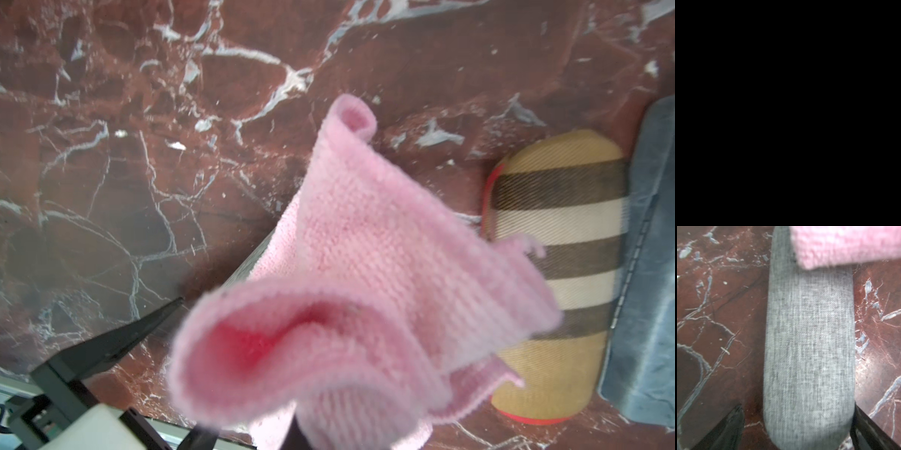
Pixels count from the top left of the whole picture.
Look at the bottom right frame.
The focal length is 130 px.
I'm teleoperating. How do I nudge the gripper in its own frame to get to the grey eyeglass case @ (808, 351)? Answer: right: 0.8 centimetres, then up: 4.6 centimetres, then forward: 0.3 centimetres
